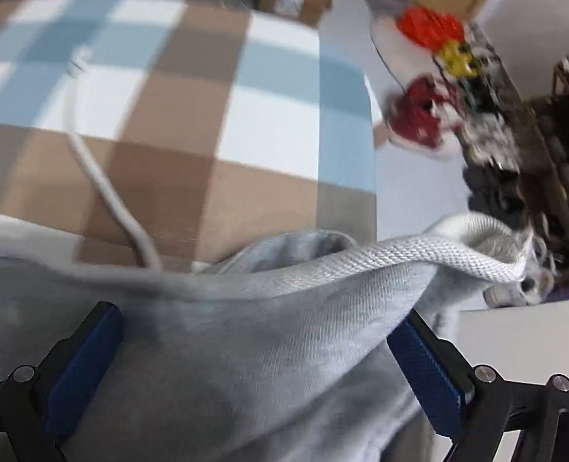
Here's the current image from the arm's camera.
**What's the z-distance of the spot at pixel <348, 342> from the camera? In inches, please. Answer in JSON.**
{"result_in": 4}

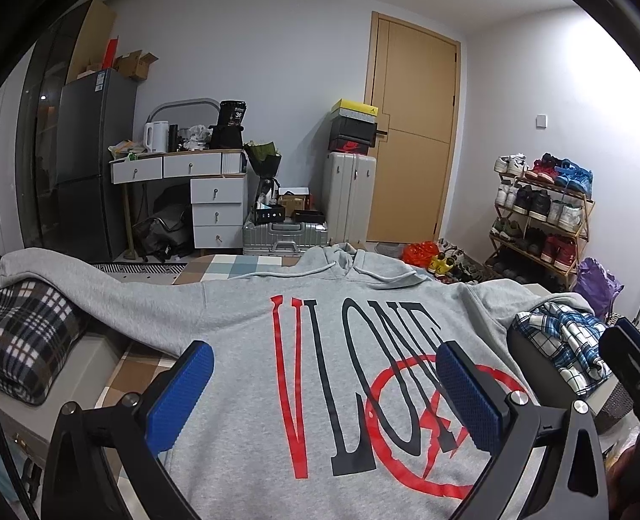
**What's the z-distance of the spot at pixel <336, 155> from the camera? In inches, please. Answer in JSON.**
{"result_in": 55}

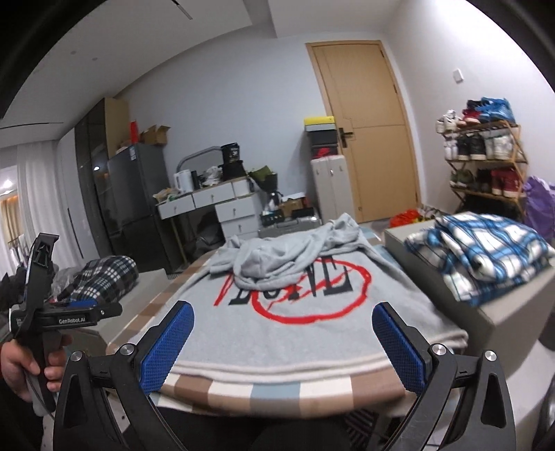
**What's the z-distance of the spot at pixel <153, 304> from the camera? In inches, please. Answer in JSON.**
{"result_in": 18}

